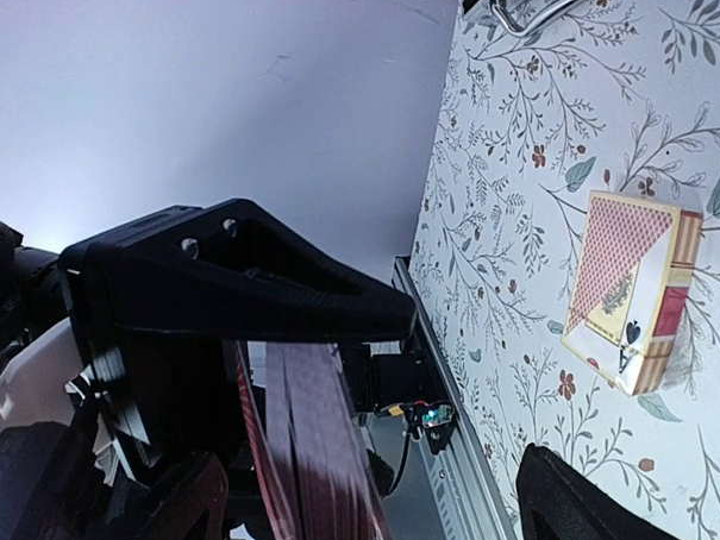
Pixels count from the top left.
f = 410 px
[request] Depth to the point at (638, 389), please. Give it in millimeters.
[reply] 156
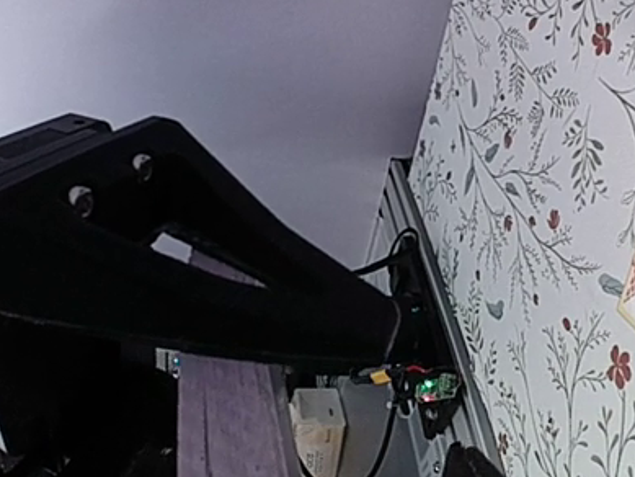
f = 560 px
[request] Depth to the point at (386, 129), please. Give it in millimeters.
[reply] 621
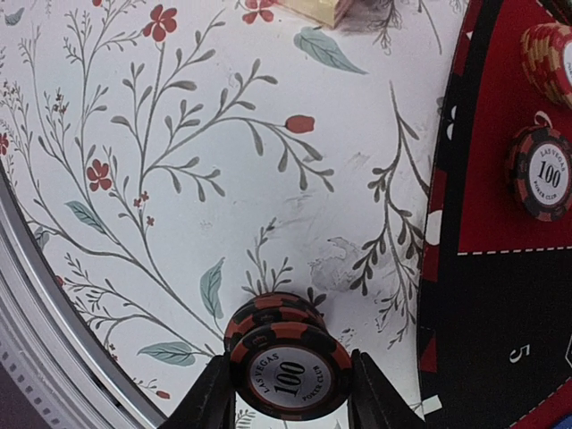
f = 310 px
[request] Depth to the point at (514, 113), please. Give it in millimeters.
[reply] 102
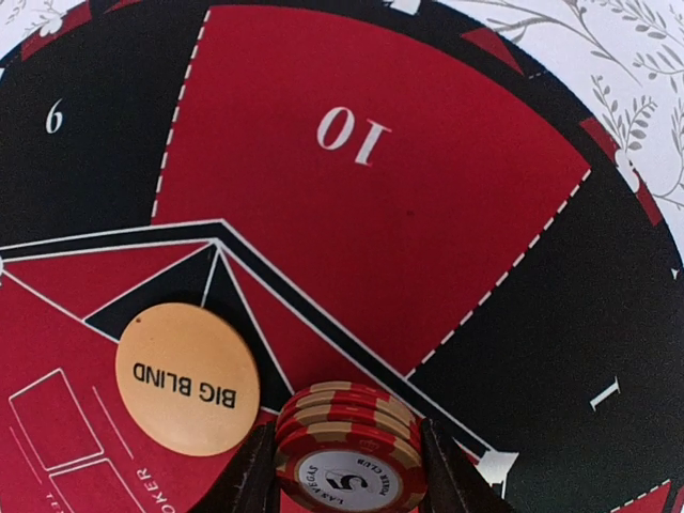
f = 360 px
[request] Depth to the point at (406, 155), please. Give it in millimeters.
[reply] 99
